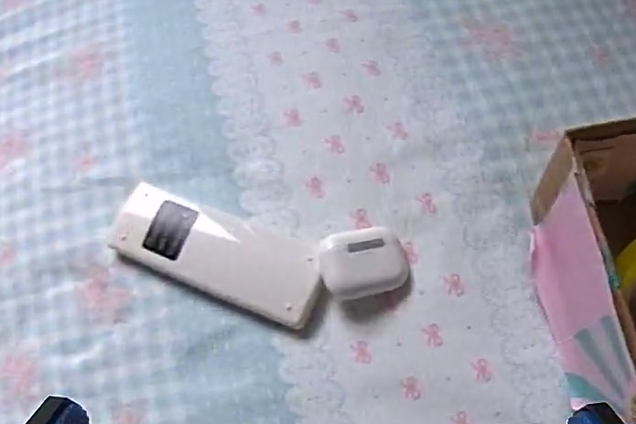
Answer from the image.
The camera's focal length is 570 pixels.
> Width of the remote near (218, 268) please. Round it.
6 cm
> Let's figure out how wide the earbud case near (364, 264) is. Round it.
6 cm
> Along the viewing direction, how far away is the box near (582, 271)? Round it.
30 cm
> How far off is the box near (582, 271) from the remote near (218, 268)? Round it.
23 cm
